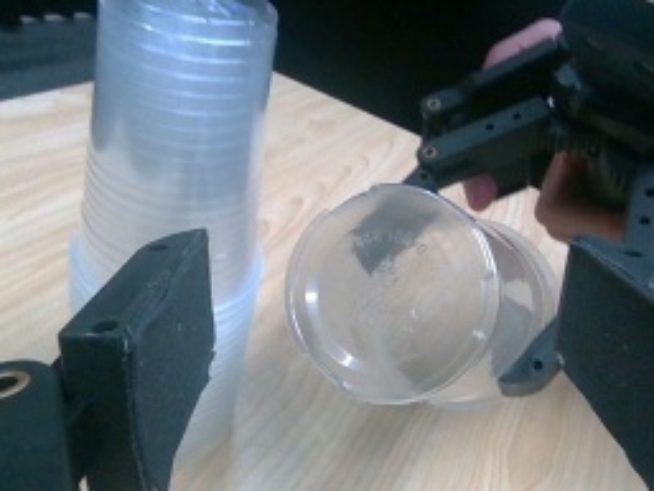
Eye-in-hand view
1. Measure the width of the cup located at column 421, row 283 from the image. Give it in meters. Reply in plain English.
From the image, the width of the cup located at column 421, row 283 is estimated at 0.047 meters.
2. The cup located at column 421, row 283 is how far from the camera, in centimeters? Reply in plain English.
In camera coordinates, the cup located at column 421, row 283 has a depth of 12.5 centimeters.
